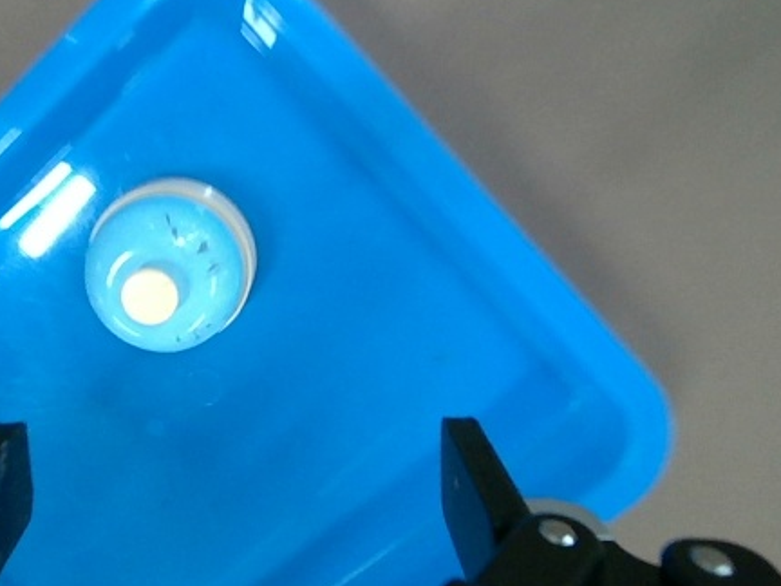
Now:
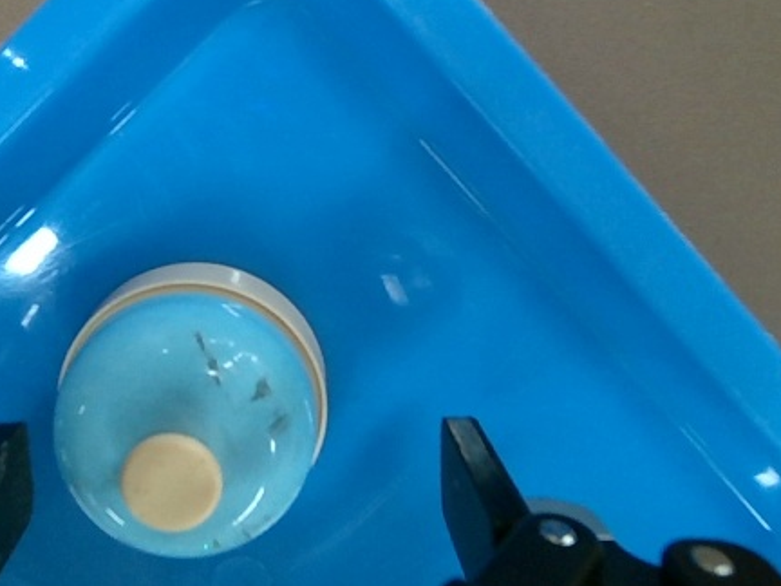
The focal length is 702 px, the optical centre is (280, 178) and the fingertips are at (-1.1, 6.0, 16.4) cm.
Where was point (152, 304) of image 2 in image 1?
[143, 200]
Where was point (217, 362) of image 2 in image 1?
[178, 231]
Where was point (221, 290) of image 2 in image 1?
[185, 194]
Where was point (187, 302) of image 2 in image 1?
[163, 199]
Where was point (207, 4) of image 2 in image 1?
[173, 22]
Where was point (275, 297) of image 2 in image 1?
[219, 198]
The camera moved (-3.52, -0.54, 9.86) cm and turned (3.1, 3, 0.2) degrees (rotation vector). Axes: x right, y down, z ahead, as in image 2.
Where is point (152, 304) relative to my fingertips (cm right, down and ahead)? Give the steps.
Same point in image 1: (143, 200)
Lens distortion: small
With the camera's turn undone = (143, 200) rotated by (-3.1, -3, -0.2) degrees = (104, 239)
Disparity in y = 239 - 304 = -65 px
Pixels from centre = 239 - 178 = 61 px
Depth = (focal length · move down - pixels from centre · move ahead) / disparity = (702 · (-0.54) - 61 · 9.86) / (-65) = (-379.08 - 601.46) / (-65) = -980.54 / (-65) = 15.1 cm
Right of the camera = (x - centre x) · depth / focal length = (152 - 280) · 15.1 / 702 = -2.8 cm
Down from the camera = (y - centre y) · depth / focal length = (304 - 178) · 15.1 / 702 = 2.7 cm
Offset = (right, down, depth) - fingertips = (-2.8, 2.7, 15.1) - (-1.1, 6.0, 16.4) = (-1.7, -3.3, -1.3) cm
If I closed now, would that point be between the fingertips? no
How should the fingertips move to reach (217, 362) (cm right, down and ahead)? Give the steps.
Same point in image 1: (178, 231)
Lens distortion: small
With the camera's turn undone = (178, 231) rotated by (-3.1, -3, -0.2) degrees = (140, 270)
Disparity in y = 270 - 362 = -92 px
Pixels from centre = 270 - 178 = 92 px
Depth = (focal length · move down - pixels from centre · move ahead) / disparity = (702 · (-0.54) - 92 · 9.86) / (-92) = (-379.08 - 907.12) / (-92) = -1286.2 / (-92) = 14.0 cm
Right of the camera = (x - centre x) · depth / focal length = (217 - 280) · 14.0 / 702 = -1.3 cm
Down from the camera = (y - centre y) · depth / focal length = (362 - 178) · 14.0 / 702 = 3.7 cm
Offset = (right, down, depth) - fingertips = (-1.3, 3.7, 14.0) - (-1.1, 6.0, 16.4) = (-0.2, -2.3, -2.4) cm
If I closed now, would that point be between the fingertips? no
